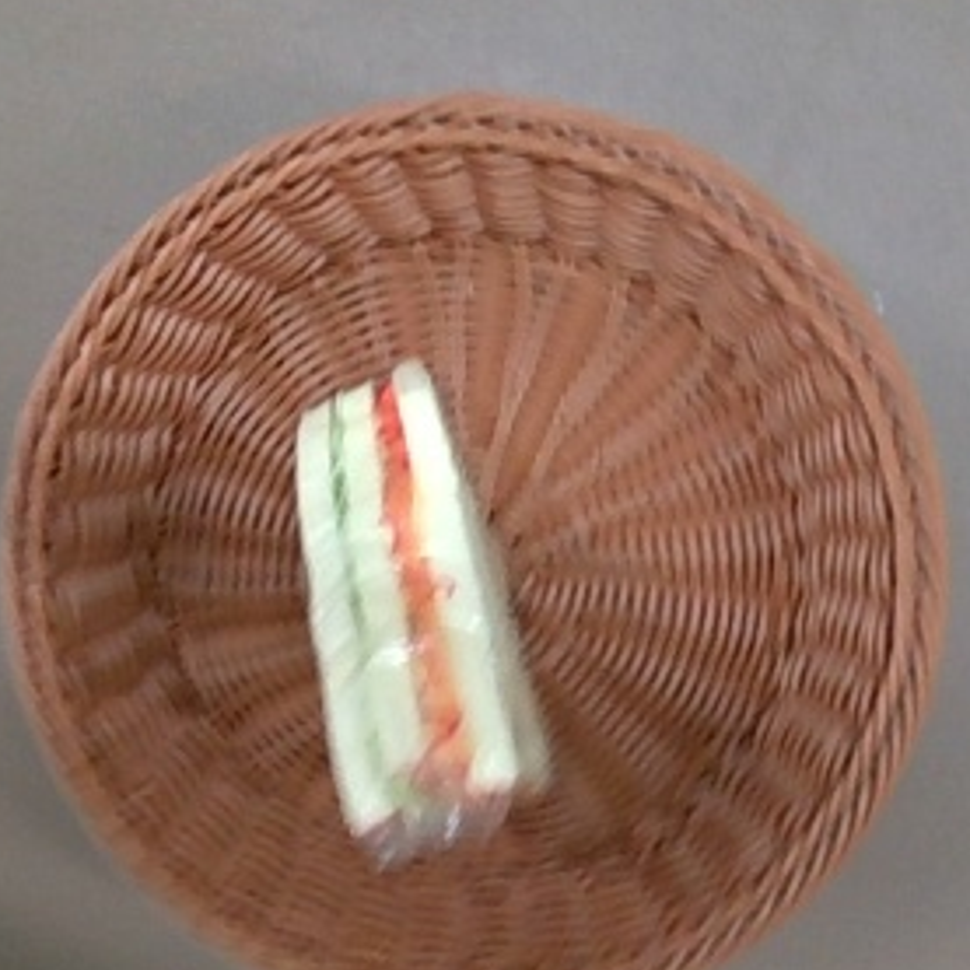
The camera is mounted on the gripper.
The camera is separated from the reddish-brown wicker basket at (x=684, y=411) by forty-four centimetres.
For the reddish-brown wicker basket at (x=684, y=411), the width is twenty-nine centimetres.
